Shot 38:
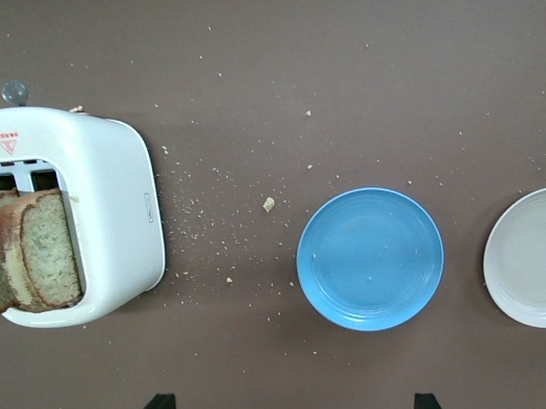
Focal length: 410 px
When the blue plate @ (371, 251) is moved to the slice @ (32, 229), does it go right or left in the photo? left
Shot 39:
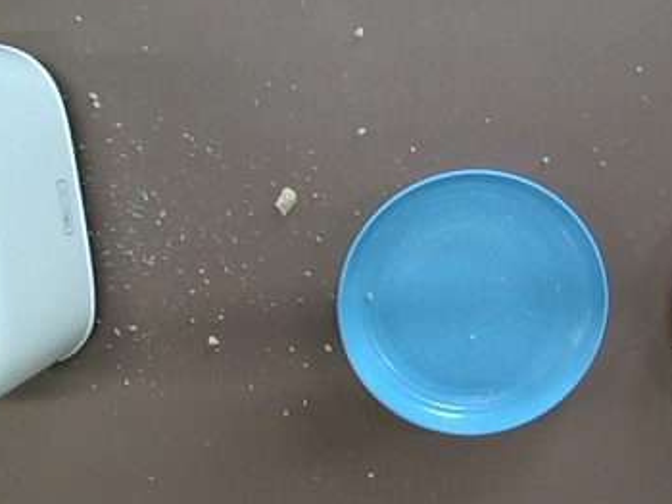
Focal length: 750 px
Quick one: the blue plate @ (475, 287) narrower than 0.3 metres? yep
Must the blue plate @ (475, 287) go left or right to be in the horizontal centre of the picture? left
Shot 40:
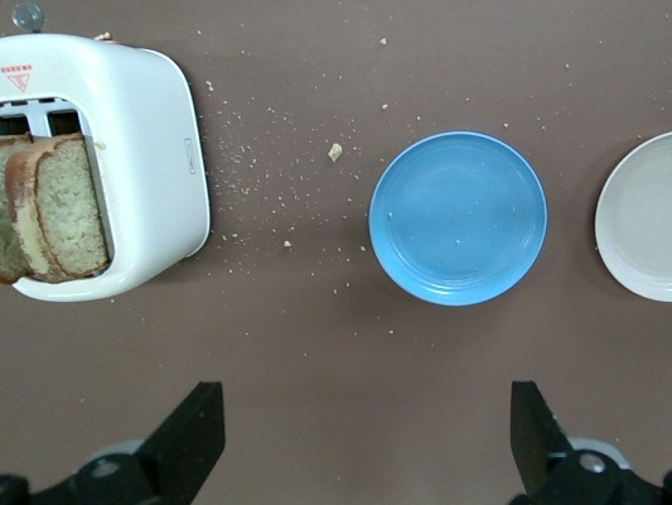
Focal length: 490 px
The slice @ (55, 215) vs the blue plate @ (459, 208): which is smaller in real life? the slice
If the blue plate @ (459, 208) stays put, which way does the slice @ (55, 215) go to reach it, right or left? right
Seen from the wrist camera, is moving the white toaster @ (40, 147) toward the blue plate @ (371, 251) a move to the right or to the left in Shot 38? right
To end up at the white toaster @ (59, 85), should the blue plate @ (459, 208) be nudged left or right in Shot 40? left
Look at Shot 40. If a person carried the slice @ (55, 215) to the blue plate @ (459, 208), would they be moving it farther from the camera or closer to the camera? farther
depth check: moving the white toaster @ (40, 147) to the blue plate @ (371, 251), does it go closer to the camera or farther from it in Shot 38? farther
